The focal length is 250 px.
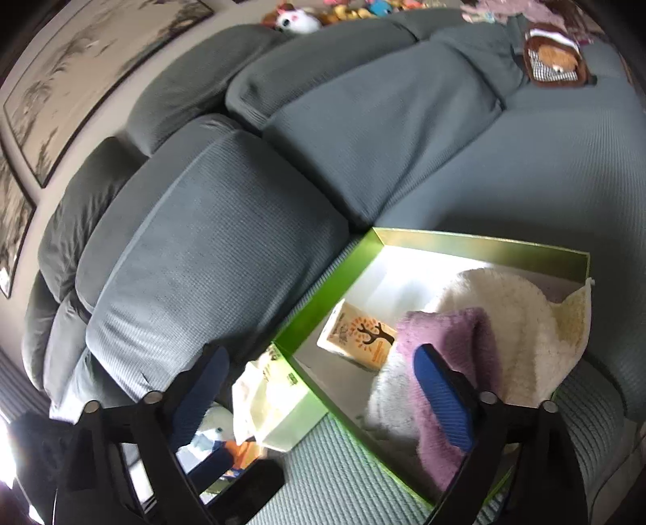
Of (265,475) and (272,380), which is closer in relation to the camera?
(265,475)

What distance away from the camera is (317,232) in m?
0.478

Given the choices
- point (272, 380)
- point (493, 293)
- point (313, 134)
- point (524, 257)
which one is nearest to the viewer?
point (493, 293)

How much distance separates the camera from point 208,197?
414 mm

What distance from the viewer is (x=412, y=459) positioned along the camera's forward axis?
0.116m

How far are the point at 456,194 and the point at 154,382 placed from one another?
29.97 inches

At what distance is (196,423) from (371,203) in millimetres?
513

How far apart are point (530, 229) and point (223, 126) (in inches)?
26.60

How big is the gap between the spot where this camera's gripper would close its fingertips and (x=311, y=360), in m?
0.174

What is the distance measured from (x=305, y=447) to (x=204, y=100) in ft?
2.723

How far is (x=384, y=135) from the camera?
1.539ft

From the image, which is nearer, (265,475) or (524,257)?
(265,475)

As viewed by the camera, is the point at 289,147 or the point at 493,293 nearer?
the point at 493,293

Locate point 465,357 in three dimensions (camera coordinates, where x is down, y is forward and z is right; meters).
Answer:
(0.043, 0.110, 0.076)

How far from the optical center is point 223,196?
0.415 m

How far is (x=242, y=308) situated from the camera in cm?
44.8

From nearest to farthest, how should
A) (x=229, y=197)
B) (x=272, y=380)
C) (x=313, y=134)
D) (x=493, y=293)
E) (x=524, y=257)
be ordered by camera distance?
(x=493, y=293), (x=524, y=257), (x=272, y=380), (x=229, y=197), (x=313, y=134)

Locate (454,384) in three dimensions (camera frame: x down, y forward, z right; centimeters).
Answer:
(4.0, 7.8, 5.0)

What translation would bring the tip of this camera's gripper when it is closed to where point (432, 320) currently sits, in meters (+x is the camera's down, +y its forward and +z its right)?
(-0.010, 0.006, 0.065)

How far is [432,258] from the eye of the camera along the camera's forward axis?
0.907 ft

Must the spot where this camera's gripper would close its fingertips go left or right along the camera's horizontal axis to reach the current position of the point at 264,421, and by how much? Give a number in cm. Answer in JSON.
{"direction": "left", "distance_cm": 6.3}

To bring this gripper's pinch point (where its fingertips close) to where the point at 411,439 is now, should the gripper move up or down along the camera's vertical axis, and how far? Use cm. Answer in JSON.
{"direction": "down", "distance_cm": 6.6}

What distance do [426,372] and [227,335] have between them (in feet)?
1.395

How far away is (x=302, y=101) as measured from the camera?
0.478 m

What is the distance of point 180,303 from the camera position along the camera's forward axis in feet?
1.401

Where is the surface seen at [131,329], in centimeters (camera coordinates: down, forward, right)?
(11.9, 43.1, -42.3)

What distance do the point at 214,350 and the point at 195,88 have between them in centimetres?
77.7
